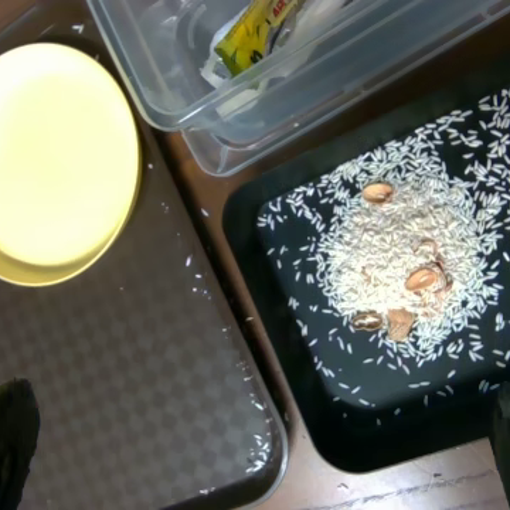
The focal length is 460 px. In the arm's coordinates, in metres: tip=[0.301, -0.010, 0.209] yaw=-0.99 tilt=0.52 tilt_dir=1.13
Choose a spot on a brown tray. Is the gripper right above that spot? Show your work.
Brown tray: at (163, 437)
Going straight down, the gripper lands at: (354, 309)
Gap right in the picture ≈ -0.140 m
Gap up in the picture ≈ -0.101 m
Picture right, in the arm's axes = (cos(yaw), sin(yaw)) = (cos(-0.99), sin(-0.99)) = (0.549, -0.836)
Picture up, in the arm's axes = (-sin(yaw), cos(yaw)) = (0.836, 0.549)
Move = gap right · picture right + gap up · picture up = -0.140 · (0.549, -0.836) + (-0.101) · (0.836, 0.549) = (-0.161, 0.062) m
New position = tip + move = (0.301, -0.010) + (-0.161, 0.062) = (0.140, 0.052) m
Length of the move = √((-0.161)² + 0.062²) = 0.173 m
Lined up (within 0.02 m)? 0.173 ≥ 0.02, so no
